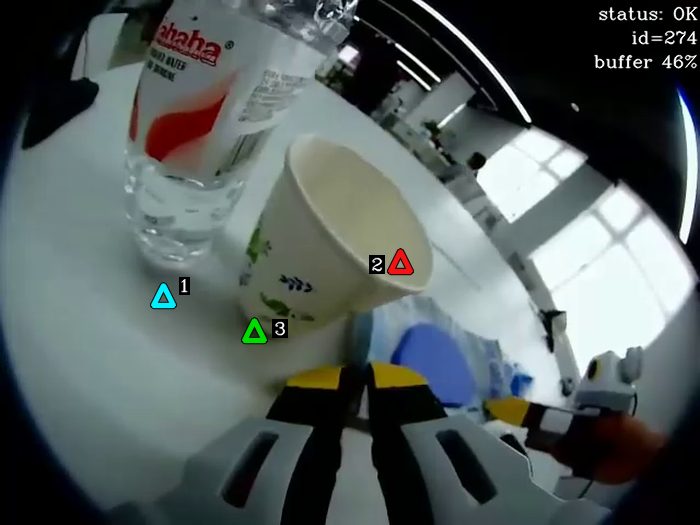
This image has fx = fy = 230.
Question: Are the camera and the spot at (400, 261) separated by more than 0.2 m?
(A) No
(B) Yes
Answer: A

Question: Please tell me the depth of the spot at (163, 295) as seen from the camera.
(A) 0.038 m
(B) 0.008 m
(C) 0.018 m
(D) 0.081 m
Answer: D

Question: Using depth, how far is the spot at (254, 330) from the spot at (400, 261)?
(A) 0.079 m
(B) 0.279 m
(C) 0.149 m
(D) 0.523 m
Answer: A

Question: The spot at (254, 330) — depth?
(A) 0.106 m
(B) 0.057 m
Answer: A

